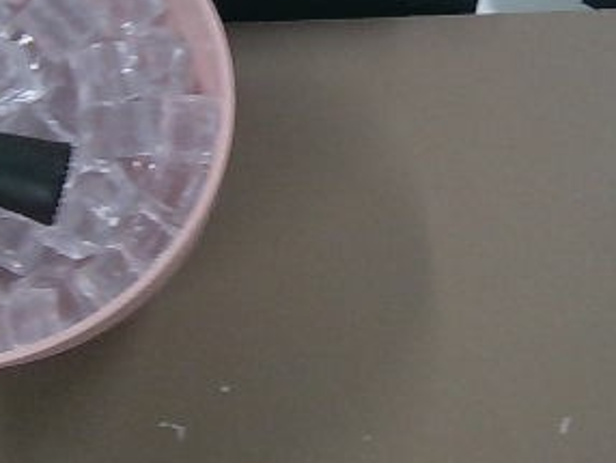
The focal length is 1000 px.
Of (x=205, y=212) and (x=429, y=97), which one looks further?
(x=429, y=97)

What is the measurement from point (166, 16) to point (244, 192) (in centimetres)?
8.8

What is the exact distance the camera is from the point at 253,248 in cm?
45.4

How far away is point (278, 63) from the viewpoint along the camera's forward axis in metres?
0.482

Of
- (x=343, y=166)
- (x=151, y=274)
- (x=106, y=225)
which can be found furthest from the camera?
(x=343, y=166)

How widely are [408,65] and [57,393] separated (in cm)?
21.7

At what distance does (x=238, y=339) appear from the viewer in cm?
44.1

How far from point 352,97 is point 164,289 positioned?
12.5 centimetres

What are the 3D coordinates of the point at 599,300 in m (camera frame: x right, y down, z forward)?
(0.131, 0.031, 0.442)

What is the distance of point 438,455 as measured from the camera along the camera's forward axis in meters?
0.423

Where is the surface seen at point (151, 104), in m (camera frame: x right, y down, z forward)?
(-0.063, -0.051, 0.414)

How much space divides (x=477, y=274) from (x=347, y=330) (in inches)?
2.50

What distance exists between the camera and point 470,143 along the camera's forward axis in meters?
0.467

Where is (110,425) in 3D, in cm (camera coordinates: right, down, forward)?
(-8.2, 8.1, 43.2)

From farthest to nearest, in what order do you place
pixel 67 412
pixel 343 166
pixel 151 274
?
pixel 343 166 > pixel 67 412 > pixel 151 274

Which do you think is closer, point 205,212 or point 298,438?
point 205,212

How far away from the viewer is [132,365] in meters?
0.439

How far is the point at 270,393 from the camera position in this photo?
1.423ft

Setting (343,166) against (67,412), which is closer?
(67,412)

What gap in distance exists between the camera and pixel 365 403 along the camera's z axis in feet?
1.414

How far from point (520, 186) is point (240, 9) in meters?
0.160

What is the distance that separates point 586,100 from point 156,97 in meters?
0.204

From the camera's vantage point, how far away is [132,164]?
0.415m
